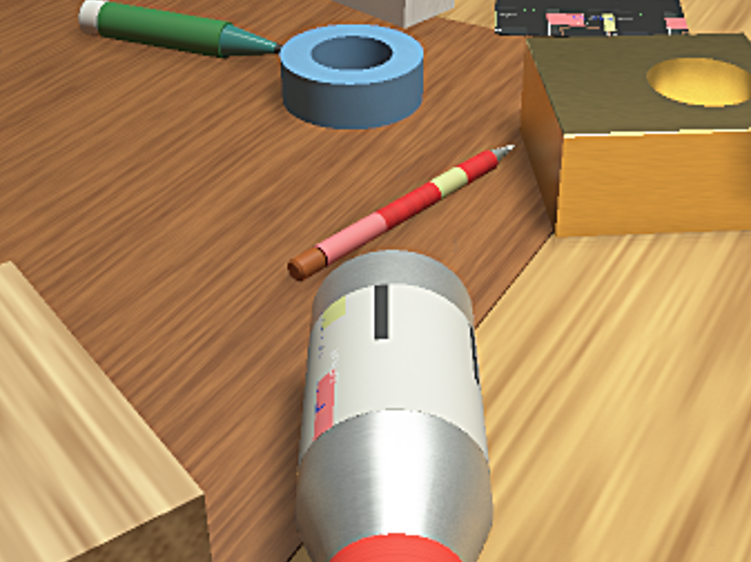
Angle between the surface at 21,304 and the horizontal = 0°
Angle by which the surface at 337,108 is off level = 90°
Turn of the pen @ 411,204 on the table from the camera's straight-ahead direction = 44°
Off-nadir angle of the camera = 55°
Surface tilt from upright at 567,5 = 90°
